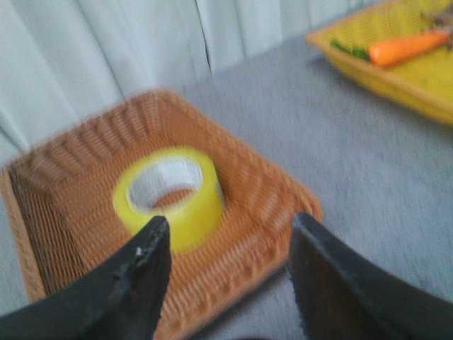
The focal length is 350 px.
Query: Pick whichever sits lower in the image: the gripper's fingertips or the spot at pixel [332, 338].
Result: The spot at pixel [332, 338].
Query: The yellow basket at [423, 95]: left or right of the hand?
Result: right
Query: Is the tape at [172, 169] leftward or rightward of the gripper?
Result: left
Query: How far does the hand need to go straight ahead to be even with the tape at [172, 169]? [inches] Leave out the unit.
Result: 10.5
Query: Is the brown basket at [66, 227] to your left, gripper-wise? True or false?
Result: True.
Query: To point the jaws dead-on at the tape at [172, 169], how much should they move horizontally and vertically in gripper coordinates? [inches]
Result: 2.3 to the left, 3.2 down
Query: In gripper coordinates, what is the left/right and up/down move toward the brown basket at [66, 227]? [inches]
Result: 7.1 to the left, 5.7 down
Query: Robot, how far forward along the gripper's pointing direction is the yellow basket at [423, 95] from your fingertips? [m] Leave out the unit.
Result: 0.285
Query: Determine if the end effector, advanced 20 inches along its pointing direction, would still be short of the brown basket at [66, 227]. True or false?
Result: False.
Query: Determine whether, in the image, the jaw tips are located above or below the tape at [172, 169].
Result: Below.
